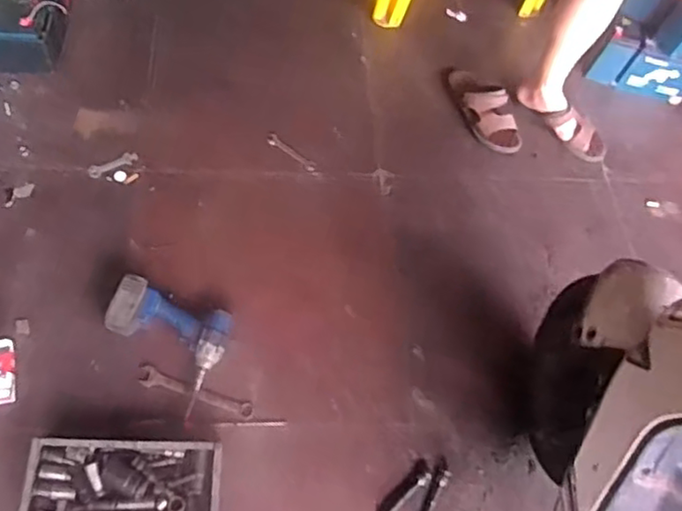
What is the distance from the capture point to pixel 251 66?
5.386 feet

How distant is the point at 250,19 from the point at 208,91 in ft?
0.877

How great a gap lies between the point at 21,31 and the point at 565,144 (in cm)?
144.0

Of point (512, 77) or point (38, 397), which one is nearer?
point (38, 397)

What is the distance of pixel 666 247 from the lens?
162.2 cm

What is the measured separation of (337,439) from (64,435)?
1.773 ft

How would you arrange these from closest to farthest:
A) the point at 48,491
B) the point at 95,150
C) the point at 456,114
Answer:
the point at 48,491 → the point at 95,150 → the point at 456,114

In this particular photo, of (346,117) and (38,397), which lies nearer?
(38,397)

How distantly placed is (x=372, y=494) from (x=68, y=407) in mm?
631

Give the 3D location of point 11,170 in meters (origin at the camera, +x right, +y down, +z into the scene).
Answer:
(-0.821, -0.212, 1.527)

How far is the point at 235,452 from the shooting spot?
128.4cm

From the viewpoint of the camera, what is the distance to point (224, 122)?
1.621 meters

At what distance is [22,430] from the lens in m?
1.292

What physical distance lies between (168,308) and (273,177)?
0.441 metres

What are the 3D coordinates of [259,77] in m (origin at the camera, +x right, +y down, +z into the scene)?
(-0.216, -0.470, 1.636)

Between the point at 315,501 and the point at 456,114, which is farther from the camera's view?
the point at 456,114

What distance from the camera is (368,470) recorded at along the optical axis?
1.311 m

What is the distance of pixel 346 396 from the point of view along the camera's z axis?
134.0 cm

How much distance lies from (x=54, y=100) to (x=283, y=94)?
61.2 centimetres

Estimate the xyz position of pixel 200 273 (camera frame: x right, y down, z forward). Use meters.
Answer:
(-0.325, 0.037, 1.466)

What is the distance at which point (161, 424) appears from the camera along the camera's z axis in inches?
51.53

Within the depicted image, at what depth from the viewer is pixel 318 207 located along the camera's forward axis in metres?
1.603

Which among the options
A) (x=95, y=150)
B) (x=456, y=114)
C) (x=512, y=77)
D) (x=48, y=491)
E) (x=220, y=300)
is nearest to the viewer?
(x=48, y=491)
